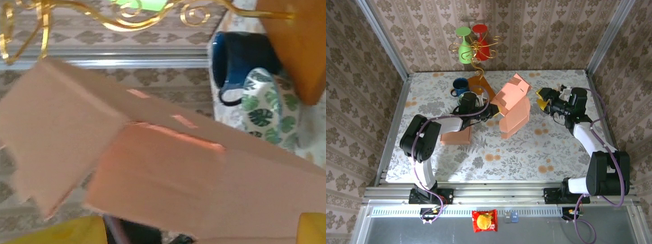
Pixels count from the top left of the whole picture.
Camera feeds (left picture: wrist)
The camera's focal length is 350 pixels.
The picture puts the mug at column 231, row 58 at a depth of 493 mm.
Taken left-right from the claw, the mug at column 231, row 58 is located 49 mm right.
